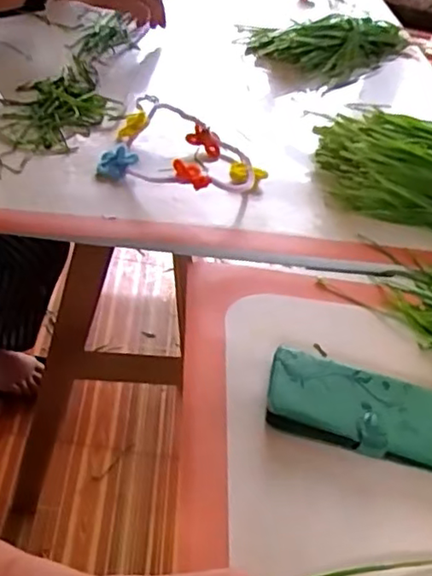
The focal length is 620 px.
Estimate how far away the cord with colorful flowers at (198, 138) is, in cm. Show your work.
Opposite edges: (99, 160), (268, 174)
Physical size: about 19.3 cm
Apparent size = sqrt((268 - 99)^2 + (174 - 160)^2) = 170 px
Depth = focal length * physical size / apparent size = 620 * 19.3 / 170 = 70.4 cm
